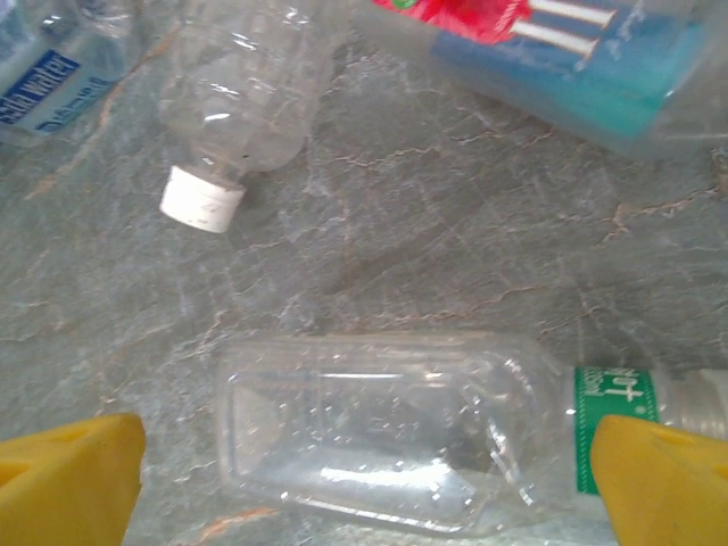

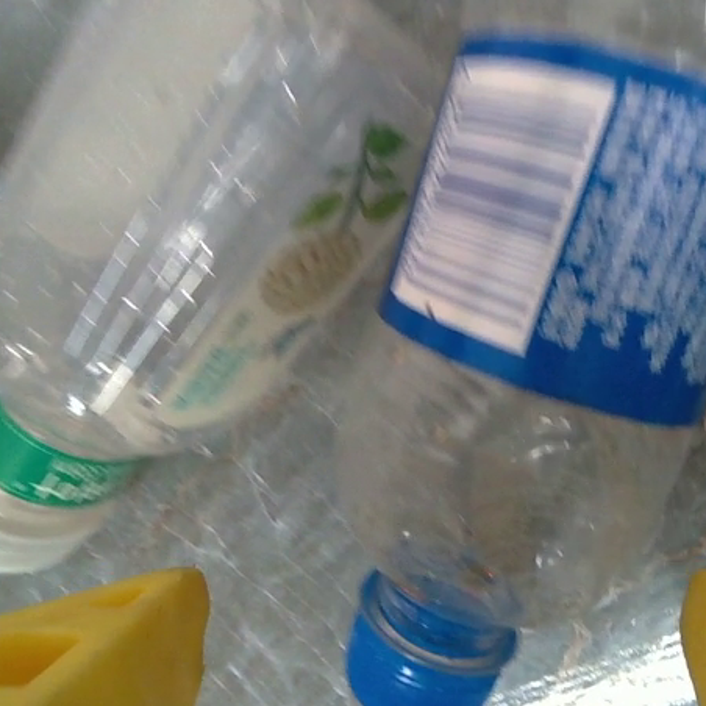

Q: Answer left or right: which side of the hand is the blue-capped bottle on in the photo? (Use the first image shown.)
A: left
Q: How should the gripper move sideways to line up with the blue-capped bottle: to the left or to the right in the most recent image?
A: right
